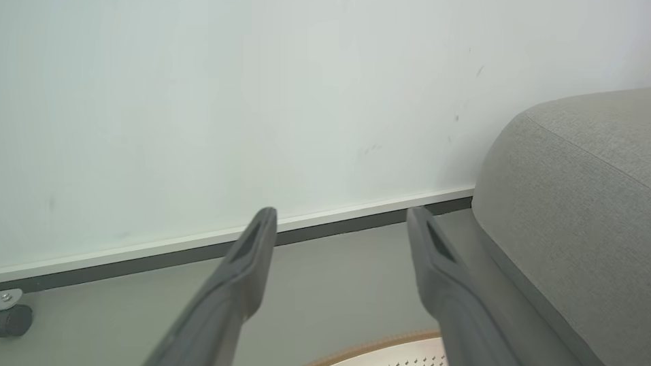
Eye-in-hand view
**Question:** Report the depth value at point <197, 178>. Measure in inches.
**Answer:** 23.8 in

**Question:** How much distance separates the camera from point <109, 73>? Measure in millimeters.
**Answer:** 490 mm

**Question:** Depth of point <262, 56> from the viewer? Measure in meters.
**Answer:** 0.526 m

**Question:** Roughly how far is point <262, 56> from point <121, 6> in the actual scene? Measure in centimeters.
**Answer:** 19.4 cm

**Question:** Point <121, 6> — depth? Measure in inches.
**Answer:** 17.9 in

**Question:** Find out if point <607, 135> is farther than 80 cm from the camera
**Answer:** No

